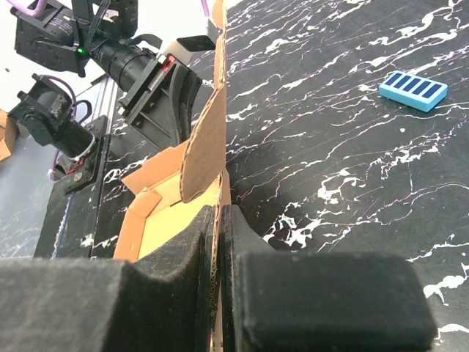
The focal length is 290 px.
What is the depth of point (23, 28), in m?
0.338
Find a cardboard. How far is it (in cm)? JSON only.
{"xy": [9, 128], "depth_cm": 78.1}
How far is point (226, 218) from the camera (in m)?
0.122
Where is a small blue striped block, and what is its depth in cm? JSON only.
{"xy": [421, 93], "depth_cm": 29.1}
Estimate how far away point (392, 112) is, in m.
0.310
